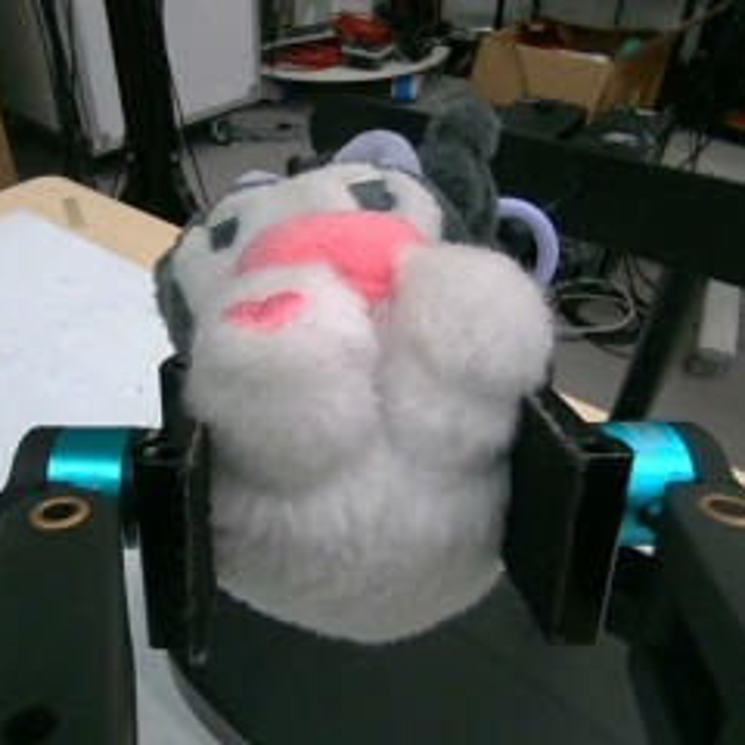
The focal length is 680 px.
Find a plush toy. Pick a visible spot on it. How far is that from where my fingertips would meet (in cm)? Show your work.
Where the fingertips would meet: at (332, 423), depth ≈ 11.2 cm
Plush toy: at (364, 327), depth ≈ 8.8 cm
Forward = object depth − fingertip depth = 8.8 − 11.2 = -2.4 cm
Right of the fingertips ≈ 0.2 cm
Down from the fingertips ≈ -1.4 cm
Straight-line distance = √(forward² + right² + down²) = √((-2.4)² + 0.2² + (-1.4)²) = 2.8 cm
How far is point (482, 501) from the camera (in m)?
0.09
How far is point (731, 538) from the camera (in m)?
0.06
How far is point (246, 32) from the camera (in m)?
2.49
